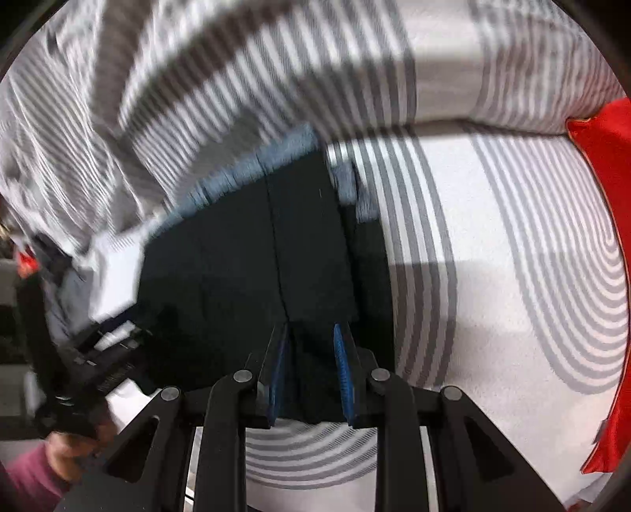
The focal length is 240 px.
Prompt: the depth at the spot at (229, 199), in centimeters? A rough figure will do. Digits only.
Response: 17

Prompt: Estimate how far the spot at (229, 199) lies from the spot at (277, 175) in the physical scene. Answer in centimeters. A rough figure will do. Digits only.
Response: 5

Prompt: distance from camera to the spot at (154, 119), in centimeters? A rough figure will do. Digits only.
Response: 18

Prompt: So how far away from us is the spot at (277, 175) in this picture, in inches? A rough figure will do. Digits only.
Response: 6

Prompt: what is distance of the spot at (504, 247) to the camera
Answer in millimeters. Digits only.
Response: 149

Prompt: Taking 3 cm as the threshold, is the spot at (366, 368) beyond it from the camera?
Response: Yes.

